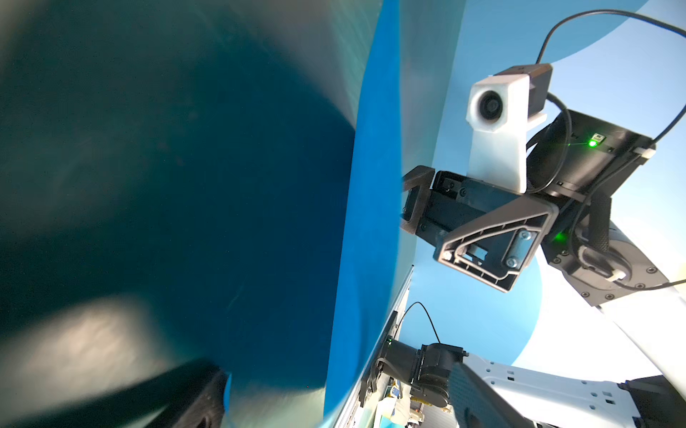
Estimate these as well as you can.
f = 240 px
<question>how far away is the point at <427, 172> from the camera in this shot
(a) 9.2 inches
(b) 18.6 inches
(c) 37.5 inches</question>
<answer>(a) 9.2 inches</answer>
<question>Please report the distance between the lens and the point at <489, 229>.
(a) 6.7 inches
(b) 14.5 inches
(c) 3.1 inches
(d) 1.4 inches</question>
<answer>(a) 6.7 inches</answer>
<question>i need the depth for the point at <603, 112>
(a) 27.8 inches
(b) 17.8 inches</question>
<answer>(b) 17.8 inches</answer>
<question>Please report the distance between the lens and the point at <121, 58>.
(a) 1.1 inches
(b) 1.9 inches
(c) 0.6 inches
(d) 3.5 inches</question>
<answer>(b) 1.9 inches</answer>
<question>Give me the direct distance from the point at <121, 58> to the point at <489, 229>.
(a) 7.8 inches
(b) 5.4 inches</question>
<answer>(a) 7.8 inches</answer>
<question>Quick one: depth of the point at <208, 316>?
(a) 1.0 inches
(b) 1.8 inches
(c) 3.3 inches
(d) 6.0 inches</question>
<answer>(c) 3.3 inches</answer>
